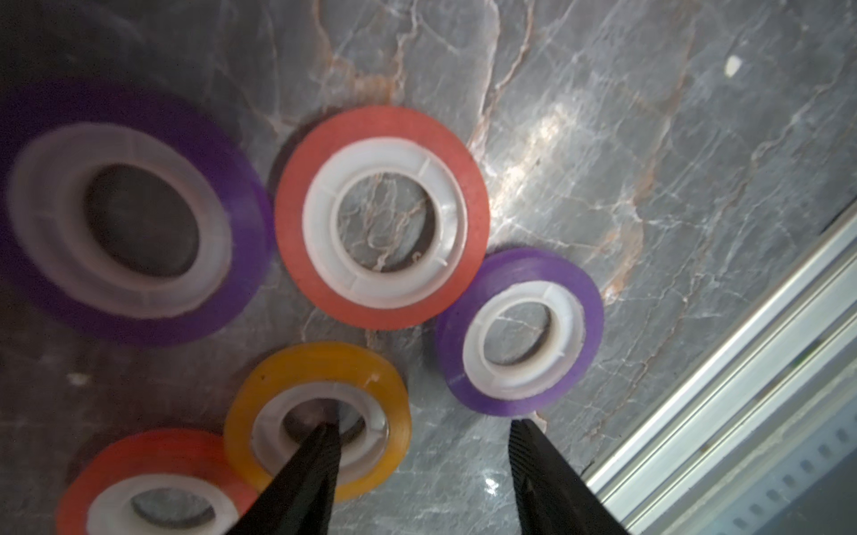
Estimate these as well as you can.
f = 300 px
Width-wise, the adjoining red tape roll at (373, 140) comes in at 5.1 cm.
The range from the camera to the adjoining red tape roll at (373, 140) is 6.6 cm.
